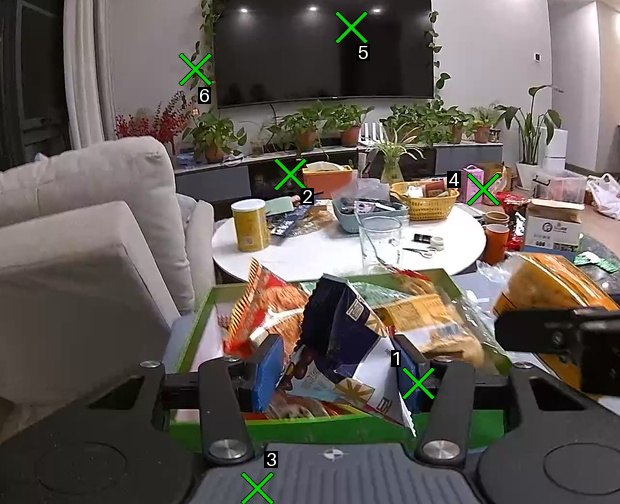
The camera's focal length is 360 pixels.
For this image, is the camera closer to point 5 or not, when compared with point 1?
no
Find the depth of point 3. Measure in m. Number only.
0.05
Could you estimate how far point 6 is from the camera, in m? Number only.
2.05
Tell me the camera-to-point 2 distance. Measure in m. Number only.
2.29
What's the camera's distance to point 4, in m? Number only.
2.31
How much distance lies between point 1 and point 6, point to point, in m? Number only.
2.42
